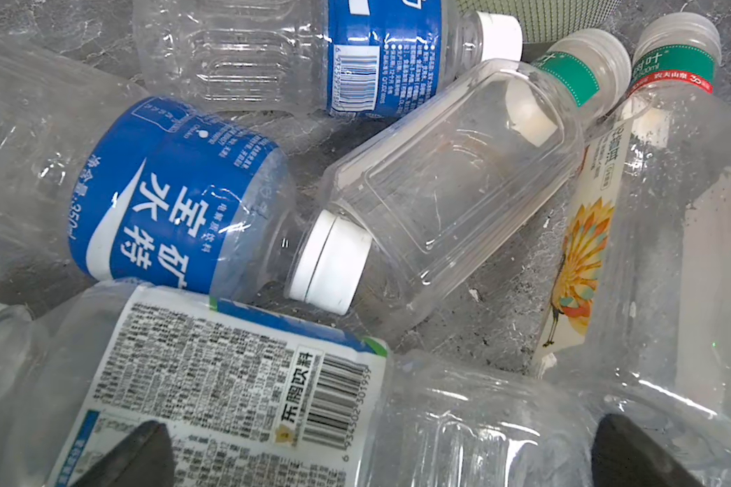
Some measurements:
Should a gripper that must stay clear of the white-labelled bottle at pixel (663, 360) avoid moving right from the white barcode label at pixel (355, 75), as seen by the camera?
yes

If a second camera were placed far out along the first camera's view direction, facing back at it, which object would it see as more distant, the white bottle at pixel (299, 37) or the white printed label at pixel (262, 399)?
the white printed label

If someone said the white printed label at pixel (262, 399) is farther from the camera than the white bottle at pixel (299, 37), would they be right or wrong?
wrong

From the camera's view, would pushing the white-labelled bottle at pixel (663, 360) on its left side make it slide toward the white bottle at pixel (299, 37)?
no

